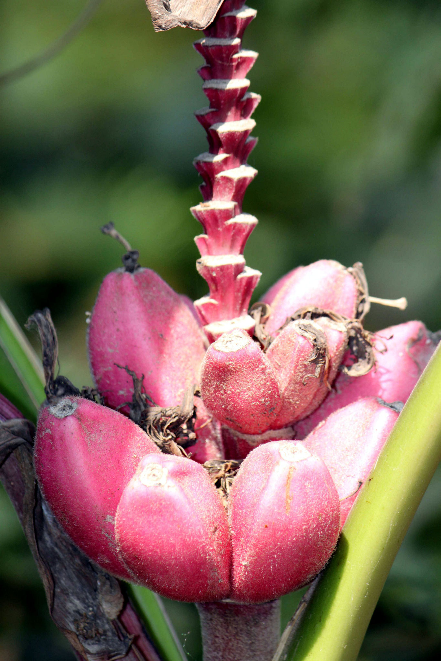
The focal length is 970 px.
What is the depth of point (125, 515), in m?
0.307
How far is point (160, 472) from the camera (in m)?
0.309
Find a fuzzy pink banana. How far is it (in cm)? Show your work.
Location: (89, 471)
Edge pixels: (79, 398), (102, 566)
Apparent size = √((102 − 79)² + (566 − 398)²) = 170 px
True size ≈ 5.7 cm
Distance = focal length × true size ÷ apparent size = 970 × 5.7 ÷ 170 = 32.5 cm
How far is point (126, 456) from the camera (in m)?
0.328
